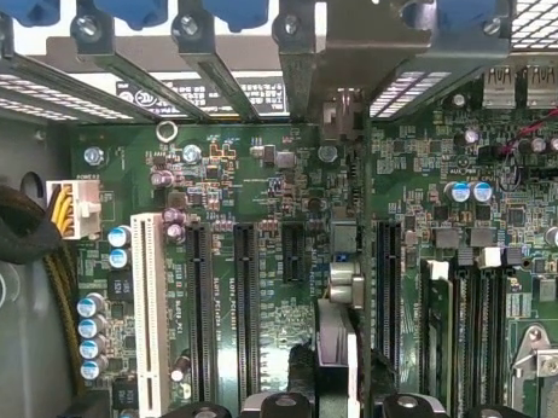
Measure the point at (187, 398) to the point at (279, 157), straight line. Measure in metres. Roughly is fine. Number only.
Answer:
0.11
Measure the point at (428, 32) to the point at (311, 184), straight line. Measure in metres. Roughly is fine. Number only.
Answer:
0.12
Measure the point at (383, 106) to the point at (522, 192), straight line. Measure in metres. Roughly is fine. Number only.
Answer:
0.09
